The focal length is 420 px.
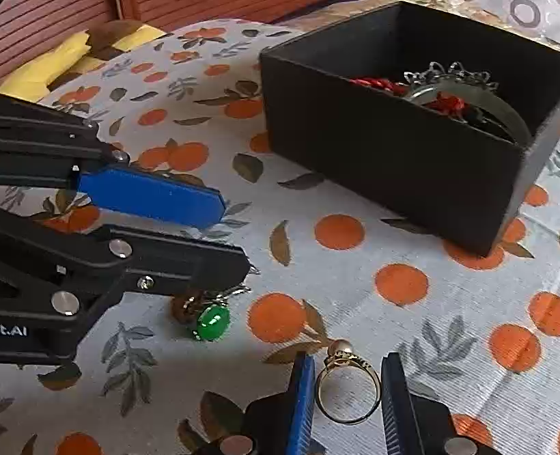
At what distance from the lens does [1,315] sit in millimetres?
76

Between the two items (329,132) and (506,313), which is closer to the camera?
(506,313)

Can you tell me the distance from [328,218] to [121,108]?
0.194 m

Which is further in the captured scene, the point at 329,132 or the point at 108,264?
the point at 329,132

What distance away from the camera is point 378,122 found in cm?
15.8

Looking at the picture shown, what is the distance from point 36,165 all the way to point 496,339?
182 mm

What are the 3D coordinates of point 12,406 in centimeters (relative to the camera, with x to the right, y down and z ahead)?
(-11.3, 6.8, 13.5)

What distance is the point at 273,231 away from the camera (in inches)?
7.24

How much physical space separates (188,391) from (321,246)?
79 millimetres

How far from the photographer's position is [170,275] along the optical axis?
0.411 feet

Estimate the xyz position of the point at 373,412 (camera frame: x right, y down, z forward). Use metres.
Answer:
(0.029, 0.059, 0.123)

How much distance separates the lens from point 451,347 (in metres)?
0.135

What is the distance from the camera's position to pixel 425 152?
0.491 ft

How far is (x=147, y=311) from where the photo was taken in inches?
6.35

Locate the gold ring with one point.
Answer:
(347, 393)

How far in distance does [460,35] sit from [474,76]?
1.12 inches

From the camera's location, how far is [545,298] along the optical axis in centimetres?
14.3

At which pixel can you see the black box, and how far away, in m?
(405, 158), 0.159 m

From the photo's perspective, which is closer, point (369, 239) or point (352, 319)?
point (352, 319)
